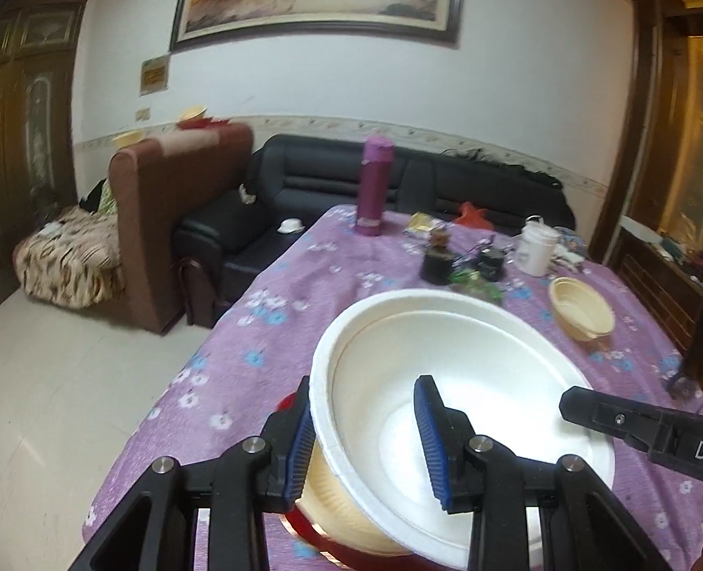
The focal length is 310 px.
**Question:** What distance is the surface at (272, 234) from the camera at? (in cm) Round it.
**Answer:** 154 centimetres

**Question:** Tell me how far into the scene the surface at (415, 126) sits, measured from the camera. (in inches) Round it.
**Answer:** 64 inches

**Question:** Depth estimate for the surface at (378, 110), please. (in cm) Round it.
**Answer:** 162 centimetres

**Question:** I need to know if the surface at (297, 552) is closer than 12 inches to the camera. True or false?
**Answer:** true

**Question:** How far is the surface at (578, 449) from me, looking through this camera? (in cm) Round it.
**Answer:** 12 centimetres

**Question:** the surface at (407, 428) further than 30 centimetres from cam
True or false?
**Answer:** false

